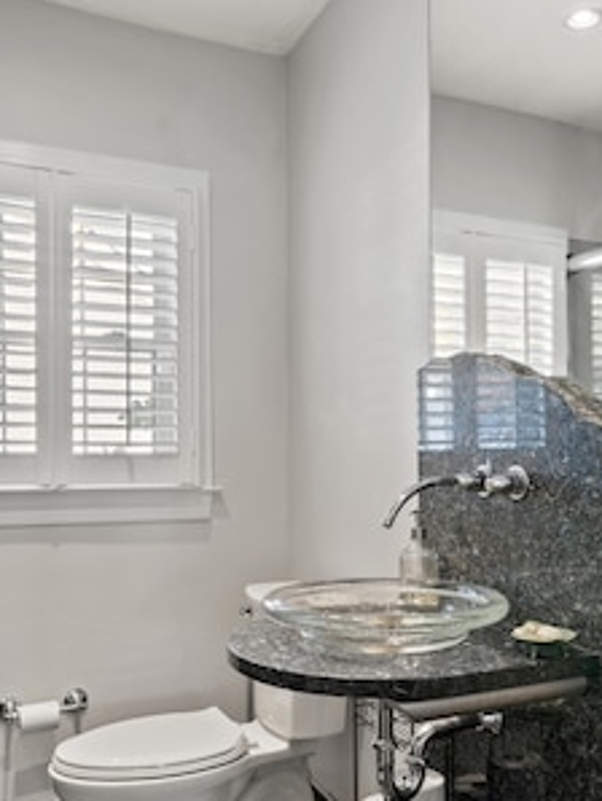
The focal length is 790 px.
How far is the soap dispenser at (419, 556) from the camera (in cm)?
169.8
